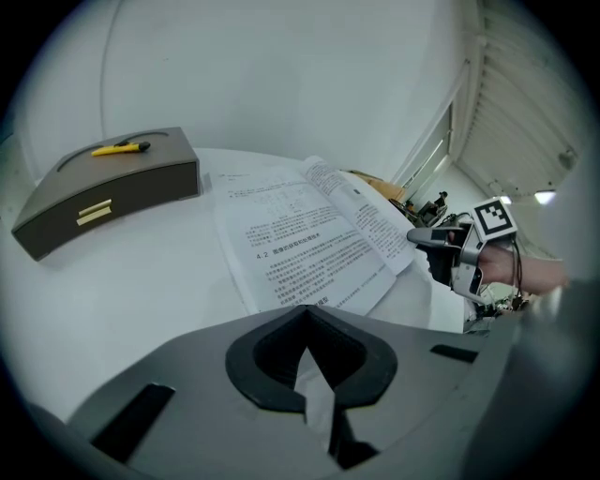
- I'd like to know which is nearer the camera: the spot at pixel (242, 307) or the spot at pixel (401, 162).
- Going with the spot at pixel (242, 307).
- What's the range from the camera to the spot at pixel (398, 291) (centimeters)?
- Approximately 16.3 centimeters.
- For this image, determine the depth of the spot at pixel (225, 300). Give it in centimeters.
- Somewhere near 9.2 centimeters.
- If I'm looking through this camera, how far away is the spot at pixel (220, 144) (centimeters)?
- The spot at pixel (220, 144) sits about 34.5 centimeters away.
